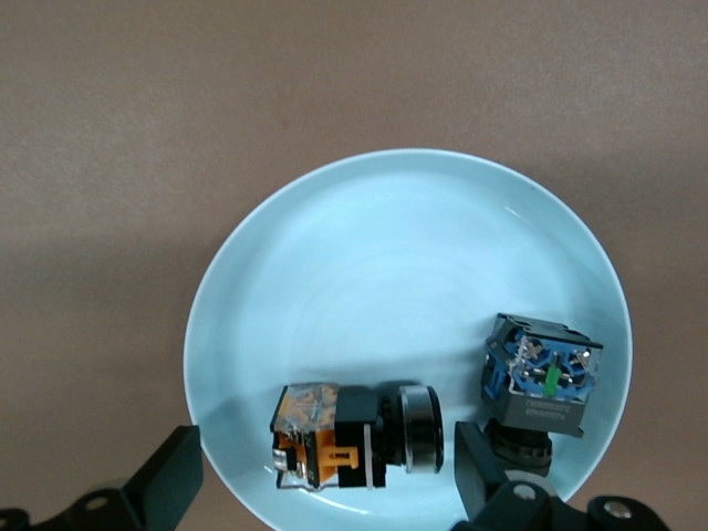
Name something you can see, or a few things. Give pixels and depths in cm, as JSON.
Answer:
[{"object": "orange switch", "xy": [344, 437], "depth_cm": 16.3}, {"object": "light blue plate", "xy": [387, 254], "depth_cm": 18.3}]

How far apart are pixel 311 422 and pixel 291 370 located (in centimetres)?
3.2

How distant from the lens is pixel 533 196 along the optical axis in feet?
0.541

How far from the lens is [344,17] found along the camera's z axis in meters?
0.166

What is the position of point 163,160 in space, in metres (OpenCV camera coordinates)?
(-0.081, -0.045, 0.177)

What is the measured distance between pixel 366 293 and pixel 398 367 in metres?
0.037

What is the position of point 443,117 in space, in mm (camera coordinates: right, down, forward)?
(35, -62, 174)

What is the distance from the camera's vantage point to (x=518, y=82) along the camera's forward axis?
6.76 inches

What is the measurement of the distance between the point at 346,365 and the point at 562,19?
6.58 inches

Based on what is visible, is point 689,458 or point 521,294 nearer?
point 521,294

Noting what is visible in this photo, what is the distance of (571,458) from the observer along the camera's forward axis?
189 mm

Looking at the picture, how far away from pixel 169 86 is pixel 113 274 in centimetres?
8.3

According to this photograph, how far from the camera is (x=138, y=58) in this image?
16.8 cm

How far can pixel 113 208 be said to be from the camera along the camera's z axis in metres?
0.180

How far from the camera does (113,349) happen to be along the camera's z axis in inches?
7.59

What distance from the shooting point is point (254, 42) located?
0.167 meters

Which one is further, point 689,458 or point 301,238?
point 689,458

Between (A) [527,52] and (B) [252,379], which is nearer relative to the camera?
(A) [527,52]
